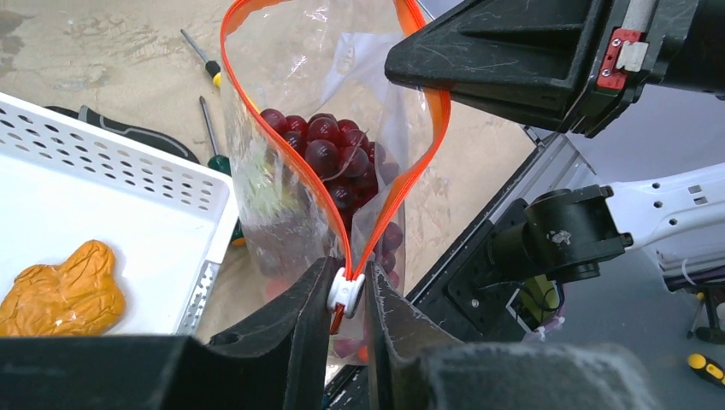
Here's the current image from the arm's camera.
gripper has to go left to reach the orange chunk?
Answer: yes
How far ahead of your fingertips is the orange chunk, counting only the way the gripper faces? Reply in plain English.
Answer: Close to 4.6 cm.
